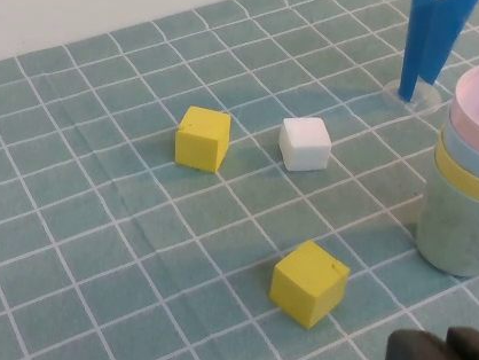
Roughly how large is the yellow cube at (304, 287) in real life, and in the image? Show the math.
Real size ≈ 4.9 cm
Edge pixels: (285, 312), (330, 255)
Size in pixels = √((330 - 285)² + (312 - 255)²) = 73 px
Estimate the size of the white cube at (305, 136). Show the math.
Real size ≈ 4.2 cm
Edge pixels: (305, 118), (305, 170)
Size in pixels = 170 - 118 = 52 px
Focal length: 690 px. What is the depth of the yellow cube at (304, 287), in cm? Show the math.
Distance = focal length × real size / size in pixels = 690 × 4.9 / 73 = 46.3 cm
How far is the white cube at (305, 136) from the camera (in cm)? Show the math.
Distance = focal length × real size / size in pixels = 690 × 4.2 / 52 = 55.7 cm
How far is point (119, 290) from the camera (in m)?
0.488
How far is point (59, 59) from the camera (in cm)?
68.5
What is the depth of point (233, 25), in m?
0.729
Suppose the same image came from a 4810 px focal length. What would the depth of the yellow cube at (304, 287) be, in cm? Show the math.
Distance = focal length × real size / size in pixels = 4810 × 4.9 / 73 = 322.9 cm
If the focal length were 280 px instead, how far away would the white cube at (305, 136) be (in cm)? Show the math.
Distance = focal length × real size / size in pixels = 280 × 4.2 / 52 = 22.6 cm
